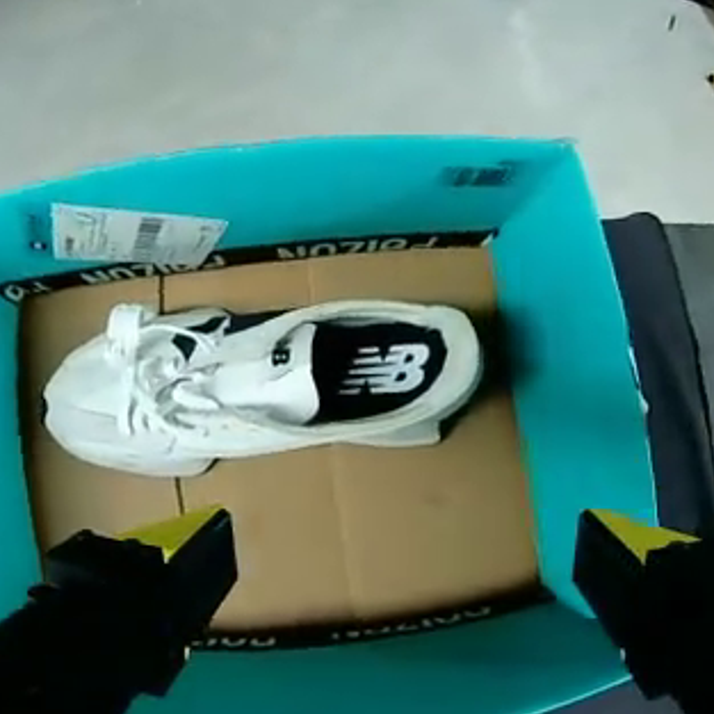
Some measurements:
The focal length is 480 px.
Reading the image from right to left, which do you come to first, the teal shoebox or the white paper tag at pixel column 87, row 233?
The teal shoebox.
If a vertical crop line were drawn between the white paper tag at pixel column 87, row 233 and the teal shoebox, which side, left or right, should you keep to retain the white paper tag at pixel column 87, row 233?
Left.
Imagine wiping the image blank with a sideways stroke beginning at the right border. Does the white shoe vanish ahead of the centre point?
No.
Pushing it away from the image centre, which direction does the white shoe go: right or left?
Left.
